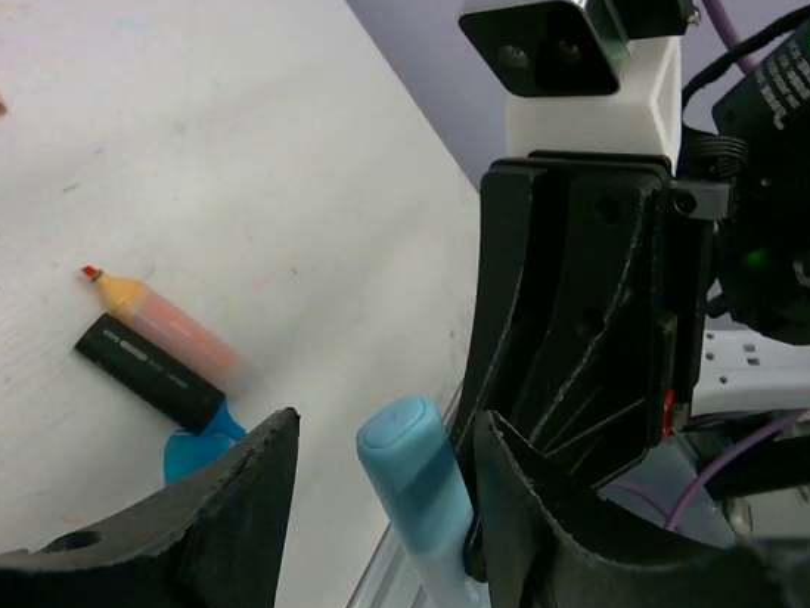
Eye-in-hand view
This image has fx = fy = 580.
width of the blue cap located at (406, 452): 2 cm
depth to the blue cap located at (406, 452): 14 cm
